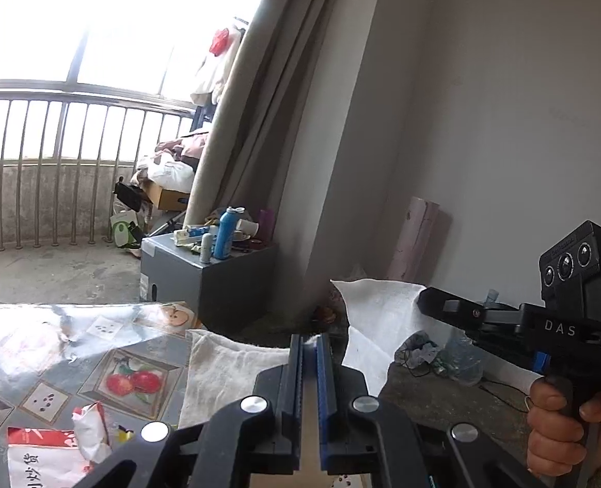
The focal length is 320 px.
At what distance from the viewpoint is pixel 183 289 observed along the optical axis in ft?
3.72

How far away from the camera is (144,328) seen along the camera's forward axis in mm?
532

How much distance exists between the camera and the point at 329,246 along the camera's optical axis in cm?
165.6

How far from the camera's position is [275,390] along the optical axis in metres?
0.09

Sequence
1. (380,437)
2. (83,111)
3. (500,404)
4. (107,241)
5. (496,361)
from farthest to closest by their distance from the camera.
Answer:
(107,241)
(83,111)
(496,361)
(500,404)
(380,437)

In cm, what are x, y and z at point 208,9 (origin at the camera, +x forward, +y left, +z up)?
(211.0, 80.8, 204.3)

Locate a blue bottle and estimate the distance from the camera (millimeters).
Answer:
[224,232], 1172 millimeters

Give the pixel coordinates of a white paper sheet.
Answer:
[377,315]

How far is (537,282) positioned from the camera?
1364 mm

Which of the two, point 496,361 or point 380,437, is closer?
point 380,437

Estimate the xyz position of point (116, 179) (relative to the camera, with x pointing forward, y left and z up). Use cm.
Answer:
(203.3, 135.7, 49.7)

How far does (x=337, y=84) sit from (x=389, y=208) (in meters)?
0.83

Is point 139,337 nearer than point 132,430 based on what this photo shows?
No

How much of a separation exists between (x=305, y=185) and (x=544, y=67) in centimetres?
162.2

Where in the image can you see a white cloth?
(227,377)

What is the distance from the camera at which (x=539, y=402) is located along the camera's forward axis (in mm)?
156

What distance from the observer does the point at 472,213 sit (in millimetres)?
1594

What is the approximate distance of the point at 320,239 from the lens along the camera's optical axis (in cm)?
158.4

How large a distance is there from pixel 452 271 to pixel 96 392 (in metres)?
1.77

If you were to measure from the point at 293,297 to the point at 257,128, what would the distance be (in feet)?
2.91

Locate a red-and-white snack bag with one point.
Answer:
(36,475)
